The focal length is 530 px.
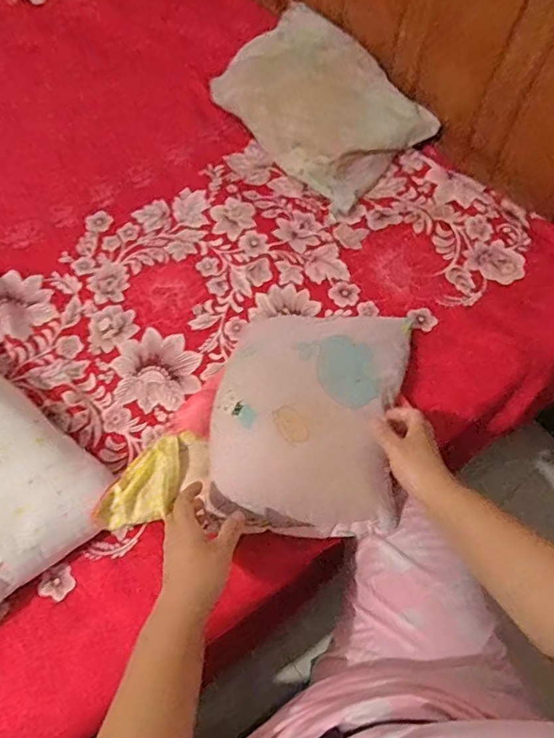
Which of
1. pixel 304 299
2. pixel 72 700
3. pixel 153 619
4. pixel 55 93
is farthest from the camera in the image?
pixel 55 93

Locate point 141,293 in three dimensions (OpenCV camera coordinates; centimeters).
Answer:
(-20.0, -11.0, 81.1)

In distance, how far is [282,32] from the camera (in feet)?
3.118

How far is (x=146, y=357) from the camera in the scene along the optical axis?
29.75 inches

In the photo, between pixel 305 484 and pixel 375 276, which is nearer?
pixel 305 484

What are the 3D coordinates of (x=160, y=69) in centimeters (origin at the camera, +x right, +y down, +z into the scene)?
(-20.8, -53.8, 102.3)

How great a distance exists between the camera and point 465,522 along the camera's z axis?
0.482 metres

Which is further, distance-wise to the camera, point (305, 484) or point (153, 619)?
point (305, 484)

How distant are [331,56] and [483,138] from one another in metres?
0.288

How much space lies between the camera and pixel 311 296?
2.610 ft

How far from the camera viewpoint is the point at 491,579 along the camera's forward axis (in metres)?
0.467

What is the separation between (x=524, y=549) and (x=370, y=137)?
0.691m

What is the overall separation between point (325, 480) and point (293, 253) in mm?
392

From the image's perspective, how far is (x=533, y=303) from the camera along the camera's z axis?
2.555 ft

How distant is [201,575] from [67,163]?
0.776 meters

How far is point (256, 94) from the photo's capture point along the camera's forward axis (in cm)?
92.4

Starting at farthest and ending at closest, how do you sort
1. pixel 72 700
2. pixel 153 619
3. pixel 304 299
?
pixel 304 299 > pixel 72 700 > pixel 153 619

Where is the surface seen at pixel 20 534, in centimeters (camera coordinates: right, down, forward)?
(-27.2, 17.8, 56.3)

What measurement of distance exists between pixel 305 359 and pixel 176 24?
0.784m

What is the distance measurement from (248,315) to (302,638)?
604mm

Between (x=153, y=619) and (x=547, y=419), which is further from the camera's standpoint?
(x=547, y=419)

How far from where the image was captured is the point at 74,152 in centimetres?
95.8

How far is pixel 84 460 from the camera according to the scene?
0.633 meters
